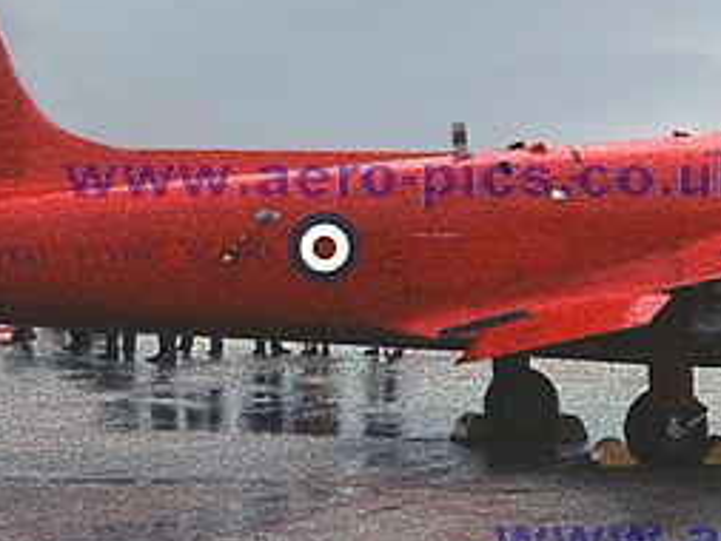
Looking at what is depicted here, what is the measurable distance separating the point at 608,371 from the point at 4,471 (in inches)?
482

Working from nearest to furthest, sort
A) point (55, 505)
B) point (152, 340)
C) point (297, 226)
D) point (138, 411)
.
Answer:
point (55, 505) < point (297, 226) < point (138, 411) < point (152, 340)

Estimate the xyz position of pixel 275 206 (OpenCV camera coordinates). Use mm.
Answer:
(-656, -493, 17376)

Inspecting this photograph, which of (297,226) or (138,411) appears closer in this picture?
(297,226)

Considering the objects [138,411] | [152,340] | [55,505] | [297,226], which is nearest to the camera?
[55,505]

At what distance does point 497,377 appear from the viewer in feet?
61.9

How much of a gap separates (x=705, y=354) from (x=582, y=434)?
214cm

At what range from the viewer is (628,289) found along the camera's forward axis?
56.4ft

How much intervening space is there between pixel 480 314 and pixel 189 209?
238 centimetres

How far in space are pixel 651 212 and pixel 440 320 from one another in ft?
6.03

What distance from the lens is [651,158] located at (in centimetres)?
1771

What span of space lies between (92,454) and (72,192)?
81.6 inches

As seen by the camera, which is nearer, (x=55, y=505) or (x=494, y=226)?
(x=55, y=505)

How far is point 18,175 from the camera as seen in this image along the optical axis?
18.6 m

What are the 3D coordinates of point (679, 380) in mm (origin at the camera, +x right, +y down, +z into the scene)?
(2369, 814, 16791)

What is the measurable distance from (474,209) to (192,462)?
293cm

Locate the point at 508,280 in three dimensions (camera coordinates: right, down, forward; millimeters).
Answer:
(1155, 78, 17628)

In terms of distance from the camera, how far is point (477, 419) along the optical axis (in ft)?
62.1

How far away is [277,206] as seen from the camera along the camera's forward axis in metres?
17.4

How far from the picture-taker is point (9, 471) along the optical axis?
16.7 meters

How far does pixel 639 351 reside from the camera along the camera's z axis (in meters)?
16.9

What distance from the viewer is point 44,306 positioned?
683 inches

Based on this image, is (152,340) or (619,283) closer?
(619,283)
